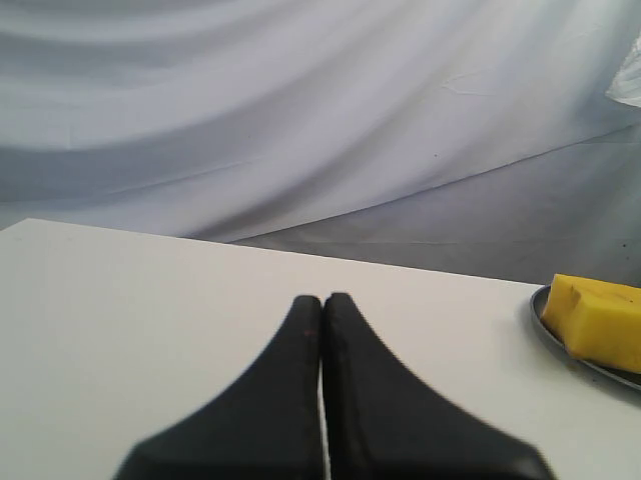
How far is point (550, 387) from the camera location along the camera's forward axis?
49.4 cm

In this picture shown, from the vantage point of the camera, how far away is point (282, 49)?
3.433ft

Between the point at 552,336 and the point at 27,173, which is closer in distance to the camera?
the point at 552,336

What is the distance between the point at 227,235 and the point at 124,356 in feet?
2.424

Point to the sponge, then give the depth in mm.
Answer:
(598, 318), 507 mm

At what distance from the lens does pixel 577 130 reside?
3.927ft

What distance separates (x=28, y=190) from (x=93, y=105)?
24.4cm

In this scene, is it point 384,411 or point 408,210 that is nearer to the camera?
point 384,411

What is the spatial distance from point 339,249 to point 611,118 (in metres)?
0.727

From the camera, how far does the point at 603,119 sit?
118.9 cm

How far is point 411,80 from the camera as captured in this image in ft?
3.672

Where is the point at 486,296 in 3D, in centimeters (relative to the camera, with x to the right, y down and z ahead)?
(22.6, 10.6, 66.9)

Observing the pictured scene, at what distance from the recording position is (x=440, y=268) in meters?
1.322

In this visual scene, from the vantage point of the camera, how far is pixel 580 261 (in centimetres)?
130.4

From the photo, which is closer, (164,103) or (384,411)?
(384,411)

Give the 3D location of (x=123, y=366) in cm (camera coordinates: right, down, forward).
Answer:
(-18.5, 14.1, 47.1)

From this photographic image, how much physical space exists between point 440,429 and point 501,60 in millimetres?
1198

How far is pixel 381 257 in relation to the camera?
1.303 m
